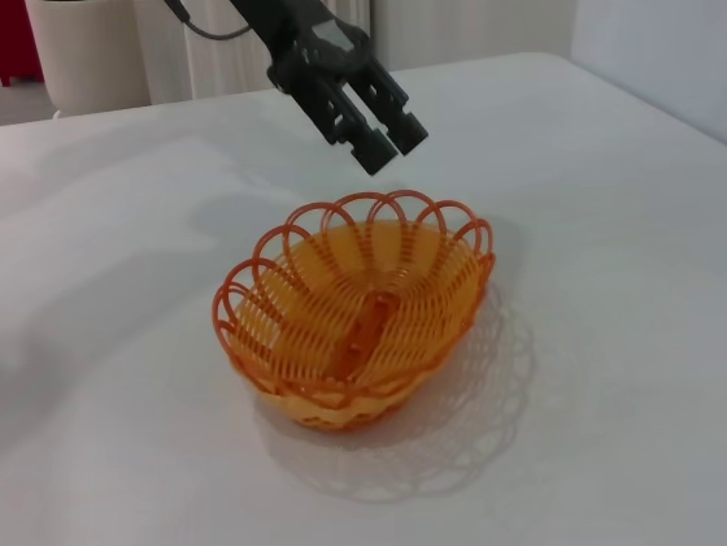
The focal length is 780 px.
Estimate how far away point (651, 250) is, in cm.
45.5
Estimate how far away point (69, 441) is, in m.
0.35
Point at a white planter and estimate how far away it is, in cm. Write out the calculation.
Location: (91, 35)
Endpoints: (38, 54), (137, 37)
Span in the image = √((137 - 38)² + (54 - 37)²) = 100 px
True span ≈ 22.5 cm
Distance from the camera = focal length × true span / span in the image = 780 × 22.5 / 100 = 175.5 cm
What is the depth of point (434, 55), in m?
1.28
